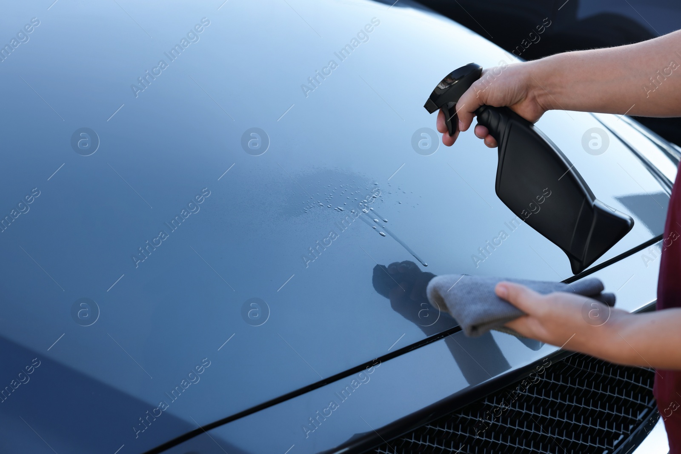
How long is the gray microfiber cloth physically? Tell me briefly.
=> It's 0.159 m long.
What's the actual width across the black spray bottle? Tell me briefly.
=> About 0.085 m across.
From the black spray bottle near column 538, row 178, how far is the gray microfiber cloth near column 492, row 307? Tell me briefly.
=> ~0.250 m
